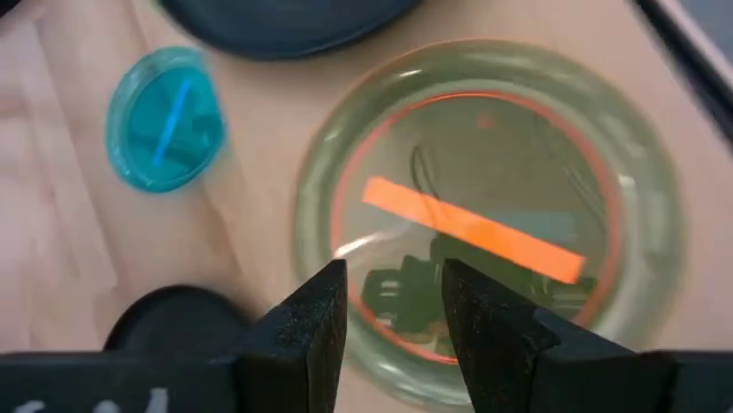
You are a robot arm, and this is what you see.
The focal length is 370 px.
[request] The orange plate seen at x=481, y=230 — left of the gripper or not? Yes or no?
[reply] no
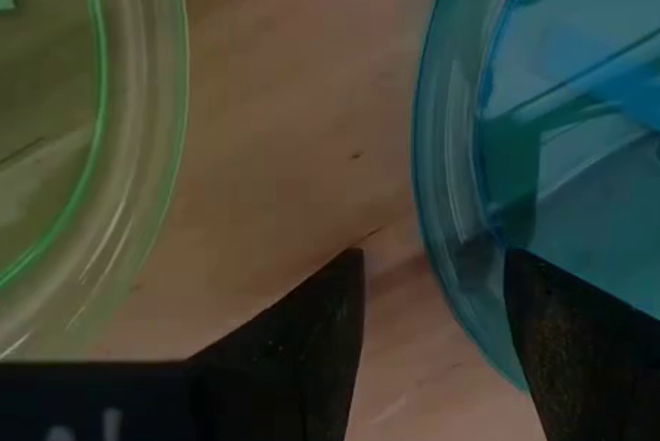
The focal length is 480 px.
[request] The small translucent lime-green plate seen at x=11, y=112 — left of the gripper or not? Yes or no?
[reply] yes
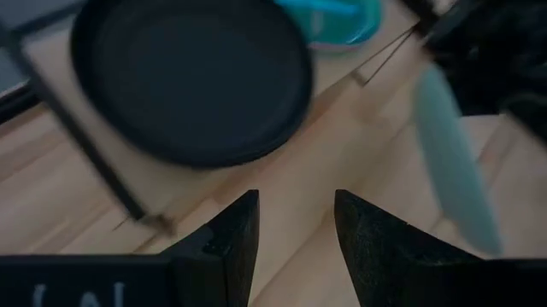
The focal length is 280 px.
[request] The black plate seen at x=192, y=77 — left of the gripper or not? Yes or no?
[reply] yes
